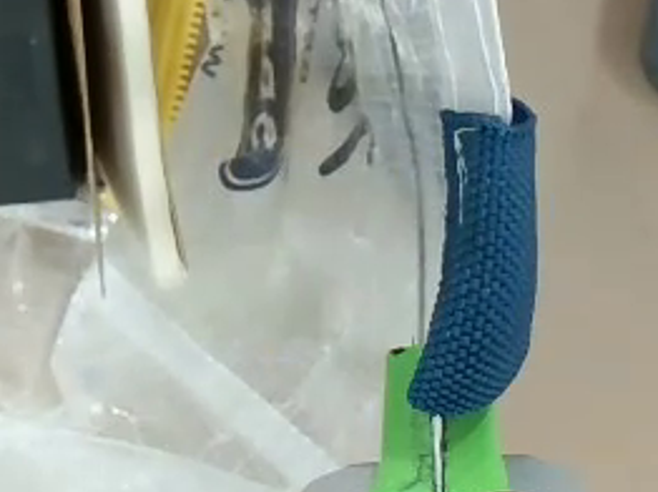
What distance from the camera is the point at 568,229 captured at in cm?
35.1

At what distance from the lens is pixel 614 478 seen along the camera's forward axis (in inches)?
14.29

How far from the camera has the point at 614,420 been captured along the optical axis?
360mm

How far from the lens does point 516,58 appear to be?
344 millimetres

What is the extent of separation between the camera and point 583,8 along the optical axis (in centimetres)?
34.2

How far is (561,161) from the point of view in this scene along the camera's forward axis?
348mm

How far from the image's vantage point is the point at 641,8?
342mm

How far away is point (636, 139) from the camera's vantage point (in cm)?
34.7

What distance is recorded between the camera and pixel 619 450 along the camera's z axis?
36.2 cm
